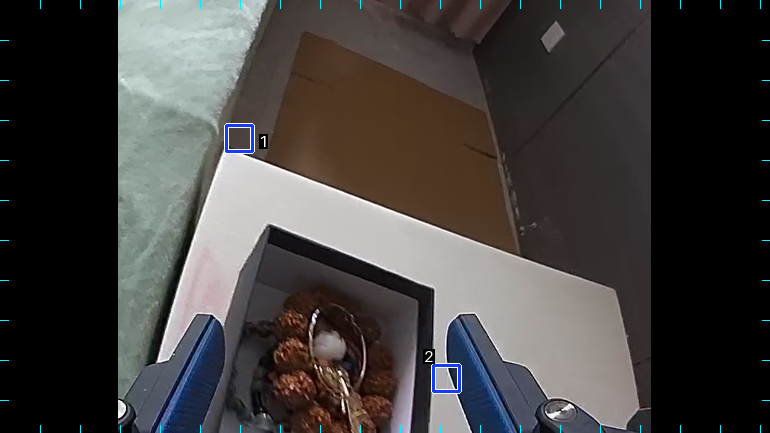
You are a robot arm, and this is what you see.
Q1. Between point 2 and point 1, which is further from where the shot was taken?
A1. Point 1 is further away.

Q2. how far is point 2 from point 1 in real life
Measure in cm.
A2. About 75.7 centimeters, straight-line.

